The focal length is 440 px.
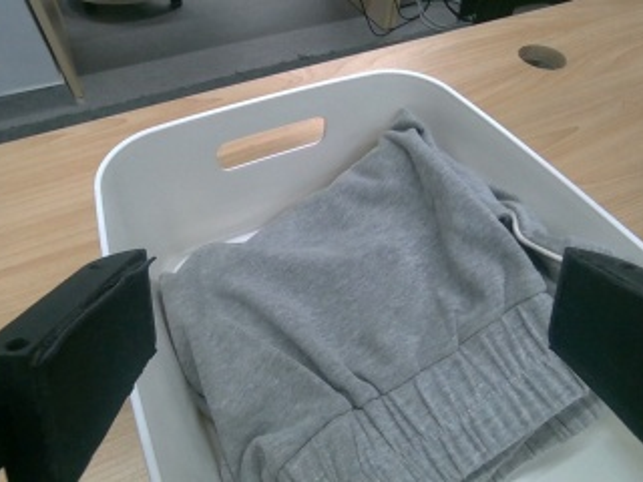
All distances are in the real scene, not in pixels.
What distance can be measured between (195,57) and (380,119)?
1442mm

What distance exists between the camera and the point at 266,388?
0.197m

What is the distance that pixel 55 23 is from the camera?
4.264ft

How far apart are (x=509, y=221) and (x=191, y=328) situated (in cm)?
16.5

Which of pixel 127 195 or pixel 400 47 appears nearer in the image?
pixel 127 195

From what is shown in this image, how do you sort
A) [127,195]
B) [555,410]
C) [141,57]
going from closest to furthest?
[555,410] → [127,195] → [141,57]

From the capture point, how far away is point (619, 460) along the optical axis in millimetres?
225

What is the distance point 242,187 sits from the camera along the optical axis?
0.274 meters

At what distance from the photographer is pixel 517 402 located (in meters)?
0.178

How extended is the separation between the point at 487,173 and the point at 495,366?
11.1 centimetres

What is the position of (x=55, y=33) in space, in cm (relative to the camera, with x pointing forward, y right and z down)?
(121.1, -76.4, -59.7)

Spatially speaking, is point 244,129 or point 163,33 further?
point 163,33

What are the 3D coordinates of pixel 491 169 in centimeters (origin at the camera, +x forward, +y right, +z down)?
(24.4, 9.4, -3.9)

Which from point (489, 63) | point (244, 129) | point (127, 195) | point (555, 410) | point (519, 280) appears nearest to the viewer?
point (555, 410)

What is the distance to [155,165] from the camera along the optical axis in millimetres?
229

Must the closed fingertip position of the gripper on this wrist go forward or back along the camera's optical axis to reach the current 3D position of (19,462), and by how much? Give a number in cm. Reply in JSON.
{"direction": "back", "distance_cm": 5.5}

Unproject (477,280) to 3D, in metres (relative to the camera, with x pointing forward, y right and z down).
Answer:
(0.202, 0.071, 0.018)

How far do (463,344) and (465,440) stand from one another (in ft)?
0.129

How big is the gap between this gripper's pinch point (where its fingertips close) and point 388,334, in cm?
9.9

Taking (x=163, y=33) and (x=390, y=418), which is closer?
(x=390, y=418)

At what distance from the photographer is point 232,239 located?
29.2 centimetres

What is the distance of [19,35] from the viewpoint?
1.148 m

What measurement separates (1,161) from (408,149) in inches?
12.39

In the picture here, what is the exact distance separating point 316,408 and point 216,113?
156 mm

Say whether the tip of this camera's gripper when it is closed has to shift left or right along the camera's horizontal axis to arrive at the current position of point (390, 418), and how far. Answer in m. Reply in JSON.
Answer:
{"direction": "right", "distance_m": 0.024}

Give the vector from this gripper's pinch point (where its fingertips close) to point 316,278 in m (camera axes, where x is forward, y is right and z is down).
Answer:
(0.113, -0.008, 0.012)

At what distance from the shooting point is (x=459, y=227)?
214 mm
